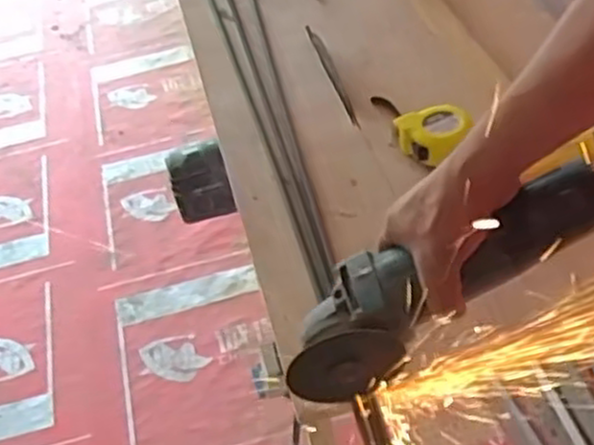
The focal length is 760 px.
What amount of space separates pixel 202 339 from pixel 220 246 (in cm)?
28.6

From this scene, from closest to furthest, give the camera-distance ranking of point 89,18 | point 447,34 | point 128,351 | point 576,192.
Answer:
point 576,192 < point 447,34 < point 128,351 < point 89,18

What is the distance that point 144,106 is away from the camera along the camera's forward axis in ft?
7.723

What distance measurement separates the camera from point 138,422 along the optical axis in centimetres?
157.3

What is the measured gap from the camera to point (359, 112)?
0.898m

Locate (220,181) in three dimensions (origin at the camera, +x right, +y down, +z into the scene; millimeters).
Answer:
(-97, -52, 962)

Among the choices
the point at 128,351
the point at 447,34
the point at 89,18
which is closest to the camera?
the point at 447,34

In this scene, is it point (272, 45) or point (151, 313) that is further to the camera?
point (151, 313)

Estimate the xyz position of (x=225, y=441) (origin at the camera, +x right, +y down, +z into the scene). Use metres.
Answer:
(-0.145, 0.443, 1.537)

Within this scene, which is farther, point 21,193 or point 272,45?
point 21,193

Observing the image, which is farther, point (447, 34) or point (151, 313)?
point (151, 313)

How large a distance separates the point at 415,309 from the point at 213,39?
58.0 cm

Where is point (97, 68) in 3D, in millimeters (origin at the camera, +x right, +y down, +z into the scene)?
(-656, -506, 2489)

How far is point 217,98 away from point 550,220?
1.588 ft

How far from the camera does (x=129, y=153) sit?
217.4 centimetres

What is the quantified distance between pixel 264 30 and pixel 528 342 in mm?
592

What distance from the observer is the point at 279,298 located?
27.57 inches

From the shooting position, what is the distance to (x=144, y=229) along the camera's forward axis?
1950mm

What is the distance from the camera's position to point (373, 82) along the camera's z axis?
0.931 meters

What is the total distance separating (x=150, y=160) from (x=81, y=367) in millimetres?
694

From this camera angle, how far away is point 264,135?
88.7 centimetres

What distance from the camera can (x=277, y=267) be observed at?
0.724 m

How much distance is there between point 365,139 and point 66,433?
1.031 m
